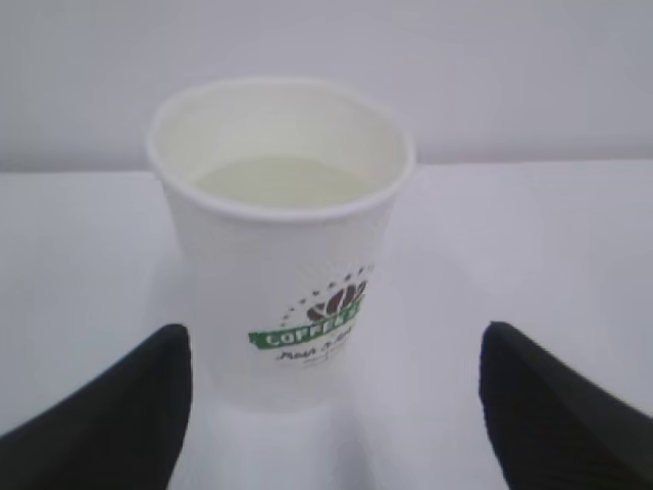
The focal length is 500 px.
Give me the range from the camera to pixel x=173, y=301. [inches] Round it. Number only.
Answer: 10
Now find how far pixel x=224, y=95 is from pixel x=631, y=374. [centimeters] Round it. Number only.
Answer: 23
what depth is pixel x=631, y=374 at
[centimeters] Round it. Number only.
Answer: 24
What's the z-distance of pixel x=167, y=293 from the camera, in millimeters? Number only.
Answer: 263
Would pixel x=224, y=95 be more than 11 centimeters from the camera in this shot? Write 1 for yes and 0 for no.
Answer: 1
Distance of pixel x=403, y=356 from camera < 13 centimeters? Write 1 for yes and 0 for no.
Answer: 0
